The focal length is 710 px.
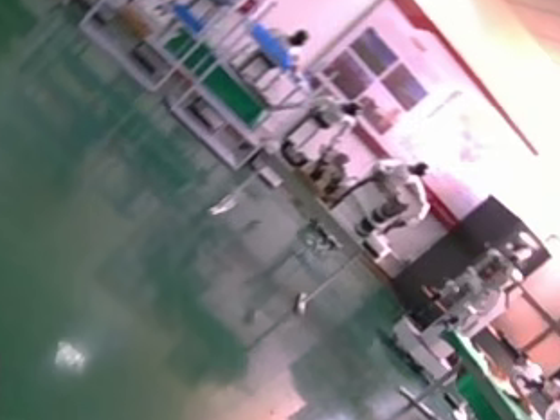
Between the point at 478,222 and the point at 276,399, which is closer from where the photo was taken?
the point at 276,399

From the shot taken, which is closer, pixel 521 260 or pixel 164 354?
pixel 164 354

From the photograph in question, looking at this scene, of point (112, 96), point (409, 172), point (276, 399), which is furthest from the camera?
point (409, 172)

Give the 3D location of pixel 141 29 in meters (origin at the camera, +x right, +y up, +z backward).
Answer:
(-1.408, 1.826, -7.029)

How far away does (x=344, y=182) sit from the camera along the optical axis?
5.187 metres

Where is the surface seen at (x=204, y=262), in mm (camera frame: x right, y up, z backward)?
(-477, -325, -4390)

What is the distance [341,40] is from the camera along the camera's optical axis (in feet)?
28.391

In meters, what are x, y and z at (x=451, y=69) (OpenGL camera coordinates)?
(2.099, 1.745, -8.998)

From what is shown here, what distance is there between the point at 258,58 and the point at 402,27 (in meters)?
2.277

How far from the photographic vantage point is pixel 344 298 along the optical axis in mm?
7047

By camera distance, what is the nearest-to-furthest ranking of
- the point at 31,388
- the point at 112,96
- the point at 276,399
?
1. the point at 31,388
2. the point at 276,399
3. the point at 112,96

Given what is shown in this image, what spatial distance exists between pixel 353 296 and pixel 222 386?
4263mm

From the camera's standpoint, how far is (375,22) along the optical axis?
8.658 metres

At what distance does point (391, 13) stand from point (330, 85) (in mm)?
1117

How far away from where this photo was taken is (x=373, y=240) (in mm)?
4968

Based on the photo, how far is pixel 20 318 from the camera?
226.0 cm

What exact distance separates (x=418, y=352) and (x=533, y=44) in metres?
4.288

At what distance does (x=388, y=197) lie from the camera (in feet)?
16.248

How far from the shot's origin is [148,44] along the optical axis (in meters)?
7.029

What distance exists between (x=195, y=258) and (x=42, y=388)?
2.194m

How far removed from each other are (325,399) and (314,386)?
0.096 m

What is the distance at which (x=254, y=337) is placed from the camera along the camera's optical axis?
4.130m

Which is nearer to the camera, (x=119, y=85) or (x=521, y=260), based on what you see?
(x=119, y=85)
